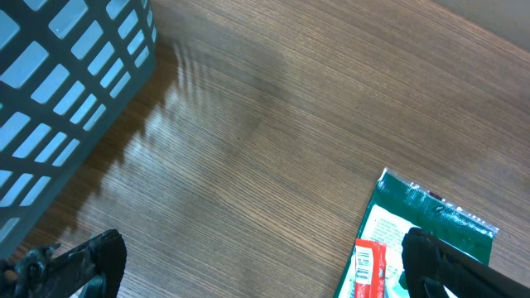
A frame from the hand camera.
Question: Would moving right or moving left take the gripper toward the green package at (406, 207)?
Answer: Right.

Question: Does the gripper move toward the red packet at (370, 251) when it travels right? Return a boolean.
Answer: True

